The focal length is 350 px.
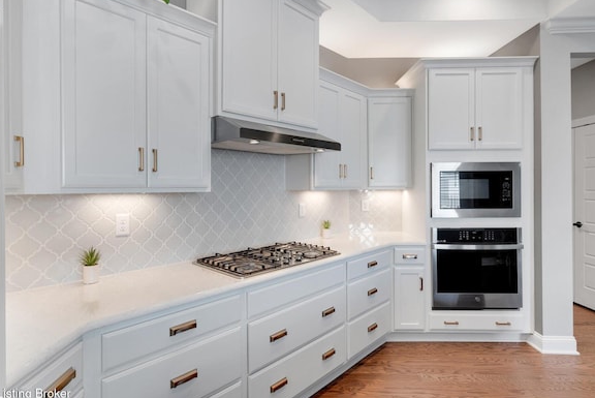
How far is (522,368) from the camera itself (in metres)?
2.83

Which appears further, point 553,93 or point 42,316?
point 553,93

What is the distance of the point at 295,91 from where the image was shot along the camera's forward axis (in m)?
2.47

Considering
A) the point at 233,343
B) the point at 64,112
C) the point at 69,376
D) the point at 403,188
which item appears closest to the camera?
the point at 69,376

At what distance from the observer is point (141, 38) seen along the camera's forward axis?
165 cm

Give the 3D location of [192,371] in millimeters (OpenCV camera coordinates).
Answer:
(-480, 787, 1616)

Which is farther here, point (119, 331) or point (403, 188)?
point (403, 188)

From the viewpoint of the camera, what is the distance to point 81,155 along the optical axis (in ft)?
4.84

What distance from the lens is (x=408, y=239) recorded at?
11.1 feet

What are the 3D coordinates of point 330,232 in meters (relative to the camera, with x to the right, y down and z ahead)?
(0.30, 0.31, 3.34)

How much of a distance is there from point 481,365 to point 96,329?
9.28 feet

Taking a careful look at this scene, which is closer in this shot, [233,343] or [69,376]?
[69,376]

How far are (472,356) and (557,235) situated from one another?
4.07 feet

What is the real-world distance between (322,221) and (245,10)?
193 cm

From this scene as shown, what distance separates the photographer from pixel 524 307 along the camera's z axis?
3204 millimetres

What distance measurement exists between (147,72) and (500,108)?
2.89m

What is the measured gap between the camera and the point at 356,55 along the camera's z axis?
368 centimetres

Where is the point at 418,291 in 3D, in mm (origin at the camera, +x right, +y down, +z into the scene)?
(1077, 817, 3212)

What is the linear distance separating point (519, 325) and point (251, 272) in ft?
8.63

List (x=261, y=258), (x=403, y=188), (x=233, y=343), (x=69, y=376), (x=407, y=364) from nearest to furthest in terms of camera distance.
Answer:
(x=69, y=376), (x=233, y=343), (x=261, y=258), (x=407, y=364), (x=403, y=188)

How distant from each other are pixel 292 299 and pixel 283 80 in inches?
55.9

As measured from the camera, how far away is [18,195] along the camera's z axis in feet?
5.10

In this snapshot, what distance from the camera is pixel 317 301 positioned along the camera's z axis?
2319 millimetres
